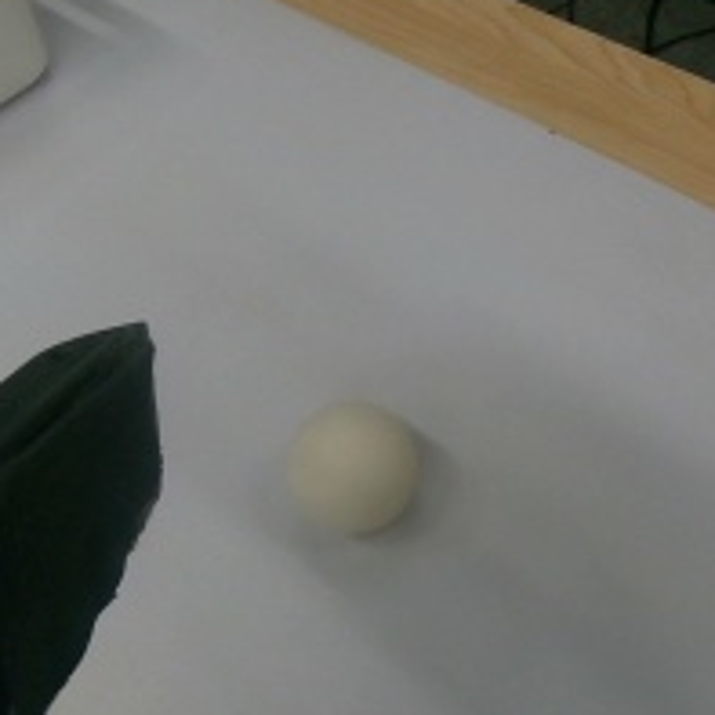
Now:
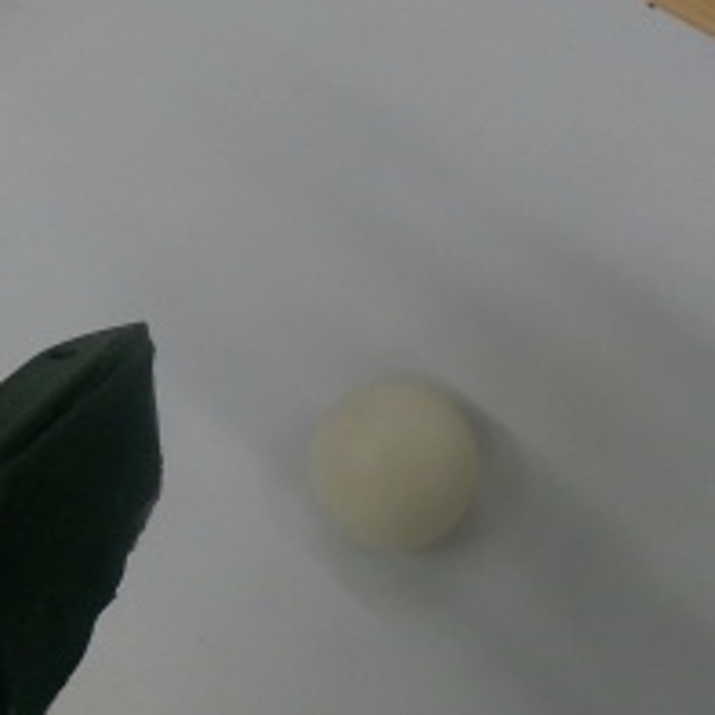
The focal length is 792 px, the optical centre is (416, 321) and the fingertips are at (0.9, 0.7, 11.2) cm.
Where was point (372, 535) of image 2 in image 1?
[333, 525]
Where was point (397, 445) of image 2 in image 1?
[352, 443]
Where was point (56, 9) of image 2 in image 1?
[83, 151]
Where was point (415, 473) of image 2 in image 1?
[367, 464]
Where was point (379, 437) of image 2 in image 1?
[337, 437]
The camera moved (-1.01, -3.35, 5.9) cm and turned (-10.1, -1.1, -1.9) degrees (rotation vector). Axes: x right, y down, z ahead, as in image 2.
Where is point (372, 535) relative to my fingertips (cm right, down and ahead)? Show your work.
Same point in image 1: (333, 525)
Lens distortion: small
With the camera's turn undone = (333, 525) rotated by (10.1, 1.1, 1.9) degrees = (346, 378)
Shift in y = 378 - 535 = -157 px
Pixels from centre = 378 - 321 = 57 px
Depth = (focal length * move down - pixels from centre * move ahead) / shift = (792 * (-3.35) - 57 * 5.9) / (-157) = (-2653.2 - 336.3) / (-157) = -2989.5 / (-157) = 19.0 cm
Right of the camera = (x - centre x) * depth / focal length = (372 - 416) * 19.0 / 792 = -1.1 cm
Down from the camera = (y - centre y) * depth / focal length = (535 - 321) * 19.0 / 792 = 5.1 cm
From the fingertips = (right, down, depth) - fingertips = (-1.1, 5.1, 19.0) - (0.9, 0.7, 11.2) = (-2.0, 4.4, 7.8) cm
Between the fingers? no
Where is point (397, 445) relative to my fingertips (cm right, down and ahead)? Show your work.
Same point in image 1: (352, 443)
Lens distortion: small
With the camera's turn undone = (352, 443) rotated by (10.1, 1.1, 1.9) degrees = (366, 300)
Shift in y = 300 - 445 = -145 px
Pixels from centre = 300 - 321 = -21 px
Depth = (focal length * move down - pixels from centre * move ahead) / shift = (792 * (-3.35) - (-21) * 5.9) / (-145) = (-2653.2 - (-123.9)) / (-145) = -2529.3 / (-145) = 17.4 cm
Right of the camera = (x - centre x) * depth / focal length = (397 - 416) * 17.4 / 792 = -0.4 cm
Down from the camera = (y - centre y) * depth / focal length = (445 - 321) * 17.4 / 792 = 2.7 cm
From the fingertips = (right, down, depth) - fingertips = (-0.4, 2.7, 17.4) - (0.9, 0.7, 11.2) = (-1.3, 2.0, 6.2) cm
Between the fingers? no
